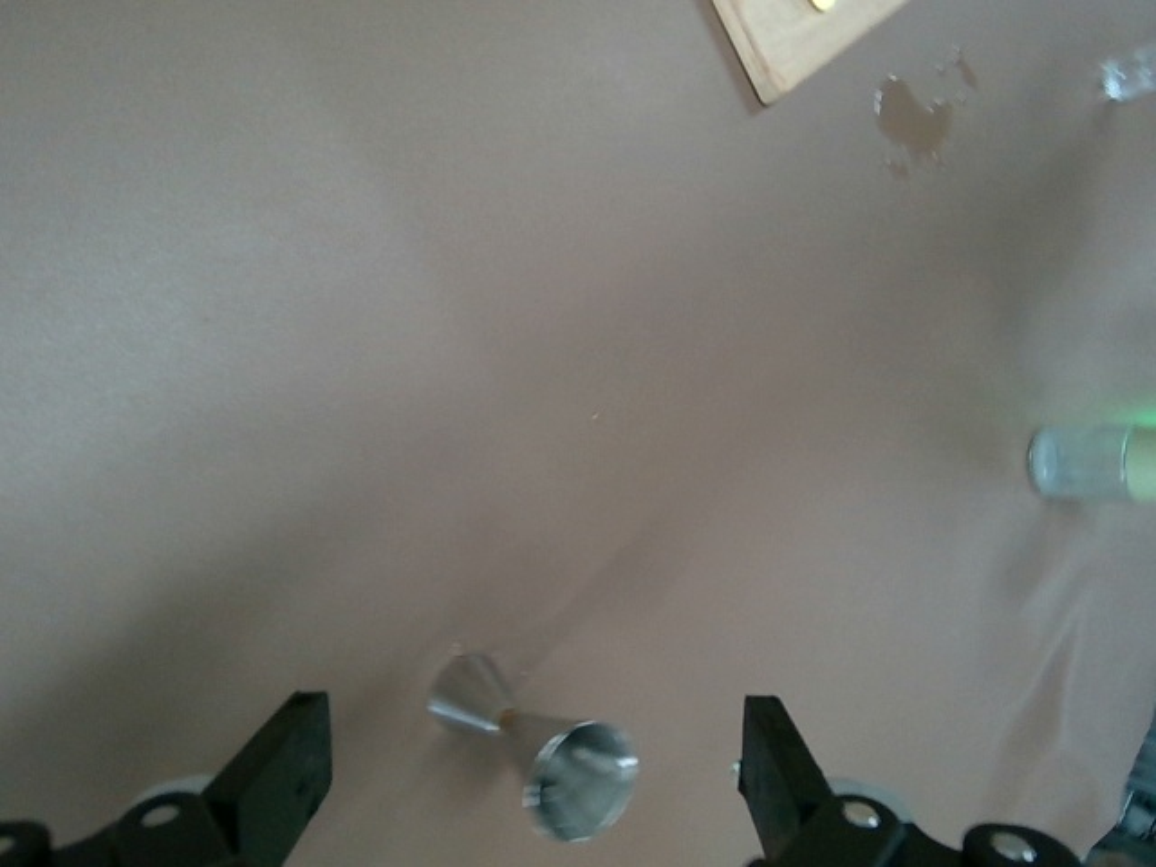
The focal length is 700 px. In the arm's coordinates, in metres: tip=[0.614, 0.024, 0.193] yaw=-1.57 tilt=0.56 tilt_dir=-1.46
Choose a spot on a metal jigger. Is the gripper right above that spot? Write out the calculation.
Metal jigger: at (580, 766)
Where the gripper would land: (340, 563)
Offset right in the picture: about 0.076 m
Offset up in the picture: about -0.082 m
Picture right, in the arm's axes = (cos(yaw), sin(yaw)) = (cos(-1.57), sin(-1.57)) = (0.001, -1.000)
Picture up, in the arm's axes = (-sin(yaw), cos(yaw)) = (1.000, 0.001)
Move = offset right * picture right + offset up * picture up = 0.076 * (0.001, -1.000) + (-0.082) * (1.000, 0.001) = (-0.082, -0.076) m
Goal = tip + move = (0.614, 0.024) + (-0.082, -0.076) = (0.532, -0.052) m
Distance to move = sqrt((-0.082)^2 + (-0.076)^2) = 0.112 m
Lined up (within 0.02 m)? 0.112 >= 0.02, so no
